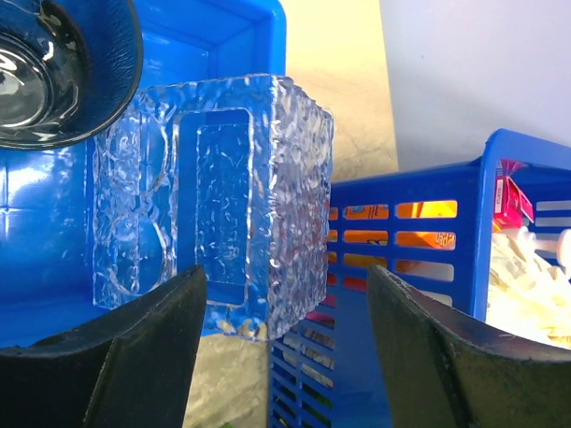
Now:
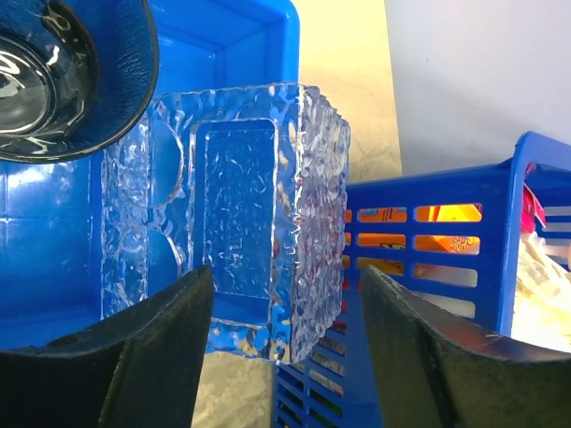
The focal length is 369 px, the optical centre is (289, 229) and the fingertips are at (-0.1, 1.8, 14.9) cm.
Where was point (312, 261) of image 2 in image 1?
[289, 244]
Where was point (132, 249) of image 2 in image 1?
[123, 237]
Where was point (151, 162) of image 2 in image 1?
[145, 156]
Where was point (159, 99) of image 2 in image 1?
[145, 92]
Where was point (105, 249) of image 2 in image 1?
[96, 236]
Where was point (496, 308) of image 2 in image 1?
[469, 302]
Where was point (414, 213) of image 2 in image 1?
[395, 210]
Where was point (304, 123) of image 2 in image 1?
[278, 112]
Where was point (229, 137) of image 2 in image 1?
[219, 131]
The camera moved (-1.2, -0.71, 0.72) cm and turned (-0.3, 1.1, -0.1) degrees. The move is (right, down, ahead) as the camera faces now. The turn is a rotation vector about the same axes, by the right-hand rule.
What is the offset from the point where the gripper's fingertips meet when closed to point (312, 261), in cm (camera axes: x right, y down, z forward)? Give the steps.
Same point in image 1: (289, 244)
Lens distortion: small
Without the rotation = (289, 244) rotated by (0.3, -1.1, 0.1) degrees = (282, 242)
Parallax in x = 282 - 312 = -30 px
Pixels from centre = 282 - 289 = -7 px
Depth = (focal length * move right - pixels from centre * move ahead) / parallax = (369 * (-1.2) - (-7) * 0.72) / (-30) = (-442.8 - (-5.04)) / (-30) = -437.76 / (-30) = 14.6 cm
Right of the camera = (x - centre x) * depth / focal length = (312 - 289) * 14.6 / 369 = 0.9 cm
Down from the camera = (y - centre y) * depth / focal length = (261 - 229) * 14.6 / 369 = 1.3 cm
Offset = (right, down, depth) - fingertips = (0.9, 1.3, 14.6) - (-0.1, 1.8, 14.9) = (1.0, -0.5, -0.3) cm
If I closed now, would that point be between the fingertips? yes
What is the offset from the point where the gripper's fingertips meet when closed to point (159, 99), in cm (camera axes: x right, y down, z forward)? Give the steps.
Same point in image 1: (145, 92)
Lens distortion: small
Without the rotation = (145, 92) rotated by (0.3, -1.1, 0.1) degrees = (137, 88)
Parallax in x = 137 - 159 = -22 px
Pixels from centre = 137 - 289 = -152 px
Depth = (focal length * move right - pixels from centre * move ahead) / parallax = (369 * (-1.2) - (-152) * 0.72) / (-22) = (-442.8 - (-109.44)) / (-22) = -333.36 / (-22) = 15.2 cm
Right of the camera = (x - centre x) * depth / focal length = (159 - 289) * 15.2 / 369 = -5.4 cm
Down from the camera = (y - centre y) * depth / focal length = (99 - 229) * 15.2 / 369 = -5.4 cm
Offset = (right, down, depth) - fingertips = (-5.4, -5.4, 15.2) - (-0.1, 1.8, 14.9) = (-5.3, -7.2, 0.3) cm
If I closed now, would that point be between the fingertips? no
